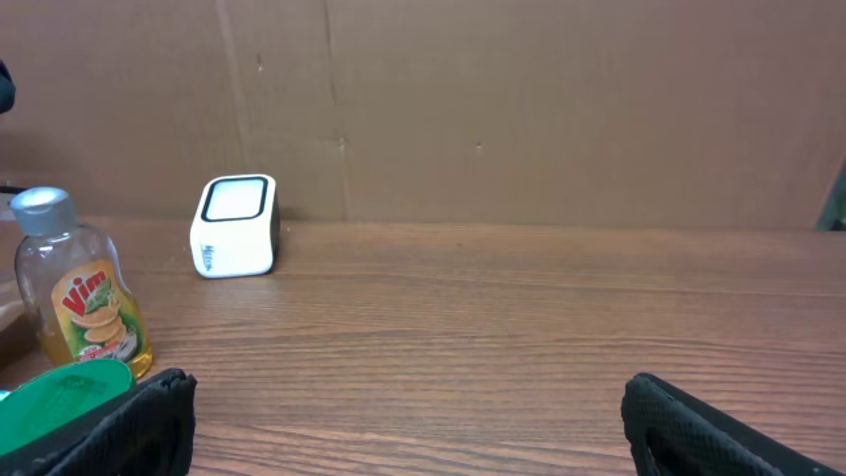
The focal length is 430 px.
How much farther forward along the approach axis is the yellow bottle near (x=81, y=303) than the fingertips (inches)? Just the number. 7.3
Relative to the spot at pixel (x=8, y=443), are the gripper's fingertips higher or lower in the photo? higher
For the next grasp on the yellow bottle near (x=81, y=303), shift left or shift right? left
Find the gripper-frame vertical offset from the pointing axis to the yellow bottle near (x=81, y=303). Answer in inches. down: 3.9
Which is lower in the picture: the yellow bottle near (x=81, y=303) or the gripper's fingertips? the gripper's fingertips
